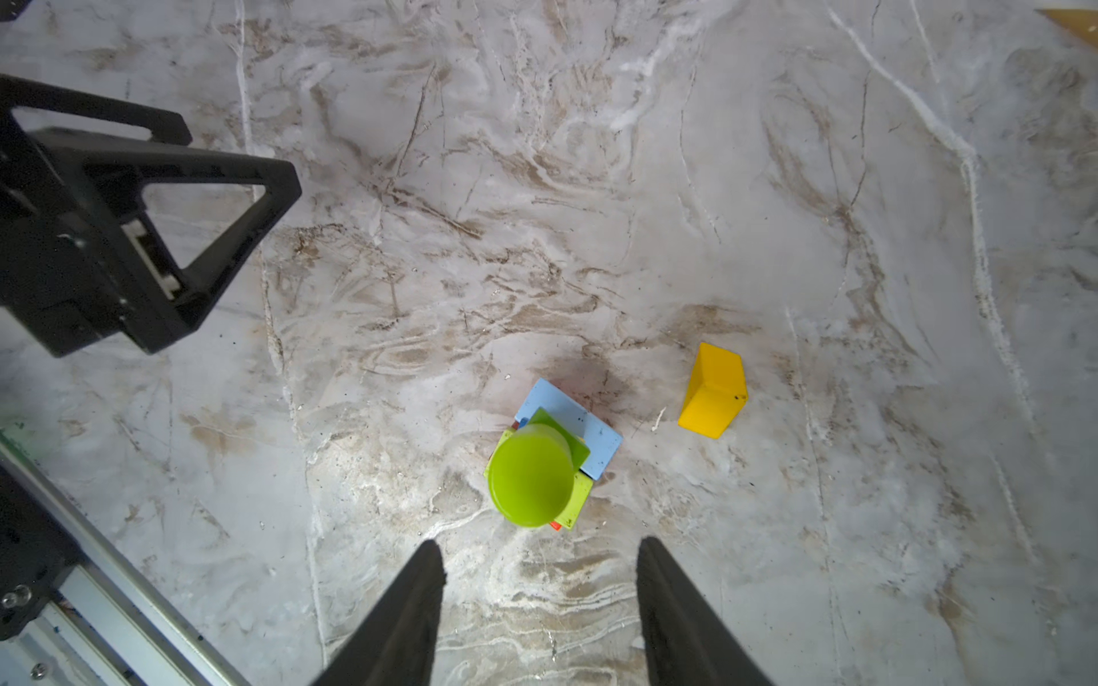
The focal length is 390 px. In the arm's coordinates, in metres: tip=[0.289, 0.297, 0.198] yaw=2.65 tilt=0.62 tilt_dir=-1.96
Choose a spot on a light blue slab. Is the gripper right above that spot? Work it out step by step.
Light blue slab: at (585, 423)
Spot straight below the gripper: (543, 519)
Offset right in the picture ≈ 0.020 m
Offset up in the picture ≈ 0.024 m
Picture right, in the arm's axes = (cos(yaw), sin(yaw)) = (cos(2.65), sin(2.65)) = (-0.882, 0.472)
Picture up, in the arm's axes = (-sin(yaw), cos(yaw)) = (-0.472, -0.882)
Move = offset right × picture right + offset up × picture up = 0.020 × (-0.882, 0.472) + 0.024 × (-0.472, -0.882) = (-0.029, -0.012) m
Goal = tip + move = (0.289, 0.297) + (-0.029, -0.012) = (0.260, 0.285) m
Length of the move = √((-0.029)² + (-0.012)²) = 0.031 m
Lined up (within 0.02 m)? 0.031 ≥ 0.02, so no
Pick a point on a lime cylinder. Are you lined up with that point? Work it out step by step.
Lime cylinder: at (531, 474)
Spot straight below the gripper: (543, 519)
Offset right in the picture ≈ -0.004 m
Offset up in the picture ≈ 0.014 m
Picture right, in the arm's axes = (cos(yaw), sin(yaw)) = (cos(2.65), sin(2.65)) = (-0.882, 0.472)
Picture up, in the arm's axes = (-sin(yaw), cos(yaw)) = (-0.472, -0.882)
Move = offset right × picture right + offset up × picture up = -0.004 × (-0.882, 0.472) + 0.014 × (-0.472, -0.882) = (-0.003, -0.014) m
Goal = tip + move = (0.289, 0.297) + (-0.003, -0.014) = (0.286, 0.283) m
Length of the move = √((-0.003)² + (-0.014)²) = 0.014 m
Lined up (within 0.02 m)? 0.014 < 0.02, so yes
